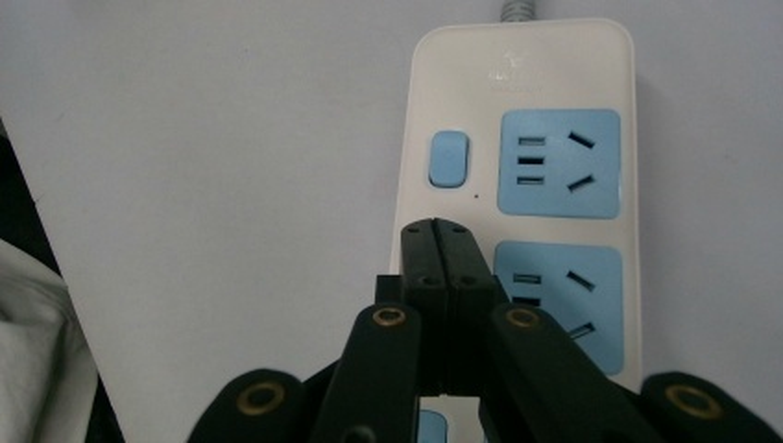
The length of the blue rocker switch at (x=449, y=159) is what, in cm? 1.8 cm
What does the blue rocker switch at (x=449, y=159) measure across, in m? 0.011 m
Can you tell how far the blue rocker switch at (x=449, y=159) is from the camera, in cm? 12.6 cm
